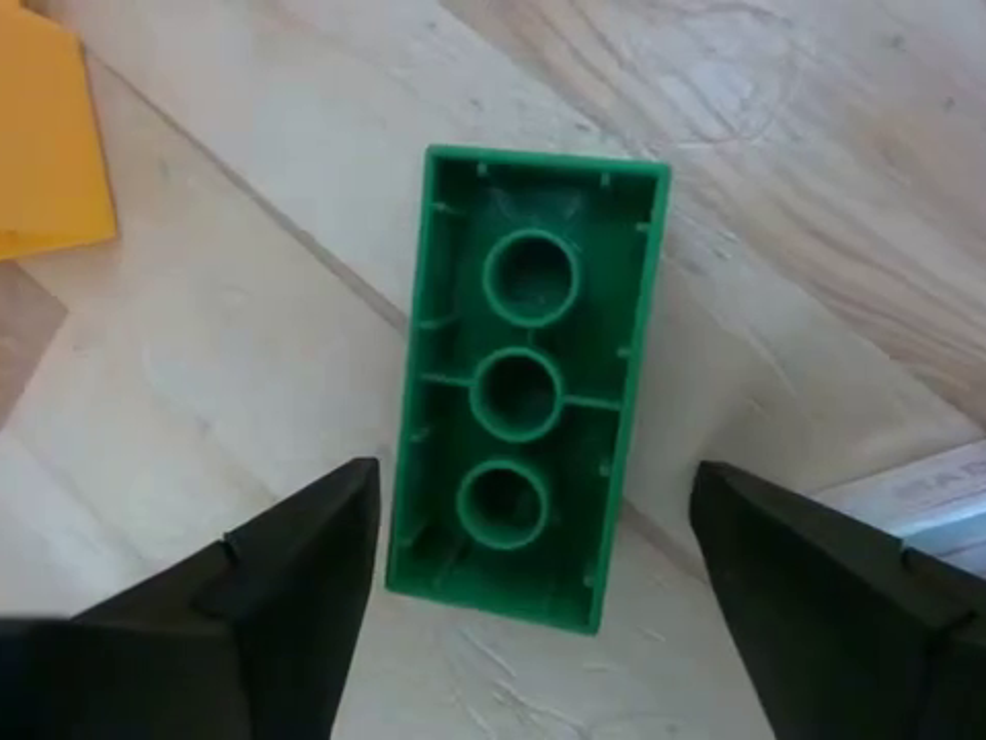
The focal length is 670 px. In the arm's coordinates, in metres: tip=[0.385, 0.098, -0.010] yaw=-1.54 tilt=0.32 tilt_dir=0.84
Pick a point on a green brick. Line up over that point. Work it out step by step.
Green brick: pixel (526, 381)
Spot straight below the gripper: (544, 486)
Offset right in the image ≈ 0.000 m
Offset up in the image ≈ 0.019 m
Image right, in the arm's axes = (cos(yaw), sin(yaw)) = (cos(-1.54), sin(-1.54)) = (0.031, -1.000)
Image up, in the arm's axes = (-sin(yaw), cos(yaw)) = (1.000, 0.031)
Move = offset right * image right + offset up * image up = 0.000 * (0.031, -1.000) + 0.019 * (1.000, 0.031) = (0.019, 0.001) m
Goal = tip + move = (0.385, 0.098) + (0.019, 0.001) = (0.404, 0.099) m
Distance to move = sqrt(0.019^2 + 0.001^2) = 0.019 m
Already lined up (within 0.02 m)? 0.019 < 0.02, so yes
